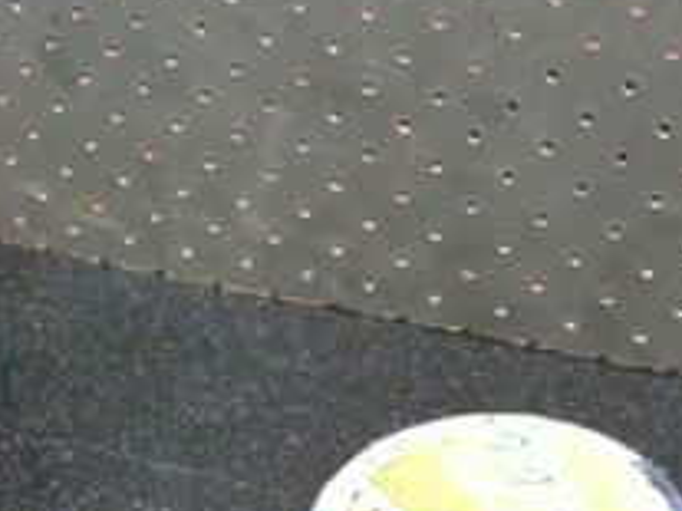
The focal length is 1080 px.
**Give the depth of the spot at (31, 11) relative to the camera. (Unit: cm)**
42.7 centimetres

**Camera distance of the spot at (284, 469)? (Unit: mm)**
349 millimetres

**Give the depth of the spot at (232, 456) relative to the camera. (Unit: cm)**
35.8 centimetres

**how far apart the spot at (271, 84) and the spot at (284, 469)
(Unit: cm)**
13.7 centimetres

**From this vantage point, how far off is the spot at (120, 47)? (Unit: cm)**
41.7 centimetres

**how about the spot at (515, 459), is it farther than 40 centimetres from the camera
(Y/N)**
N

